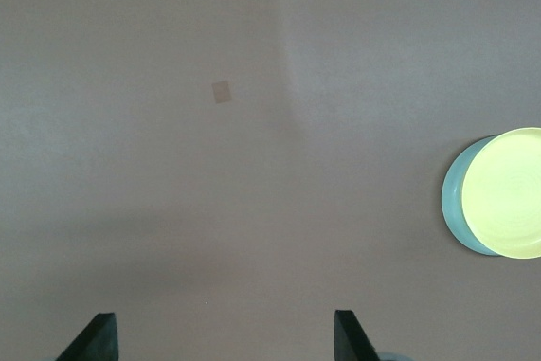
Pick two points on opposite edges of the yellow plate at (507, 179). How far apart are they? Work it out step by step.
Actual span ≈ 17.7 cm
Edges: (505, 133), (505, 255)
Span in the image = 255 − 133 = 122 px
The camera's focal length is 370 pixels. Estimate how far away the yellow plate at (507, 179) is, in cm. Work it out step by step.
Depth = focal length × actual span ÷ span in the image = 370 × 17.7 ÷ 122 = 53.7 cm
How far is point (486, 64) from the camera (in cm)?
52.9
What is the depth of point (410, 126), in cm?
53.8
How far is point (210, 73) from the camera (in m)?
0.532
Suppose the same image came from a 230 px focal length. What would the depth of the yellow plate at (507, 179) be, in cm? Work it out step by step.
Depth = focal length × actual span ÷ span in the image = 230 × 17.7 ÷ 122 = 33.4 cm
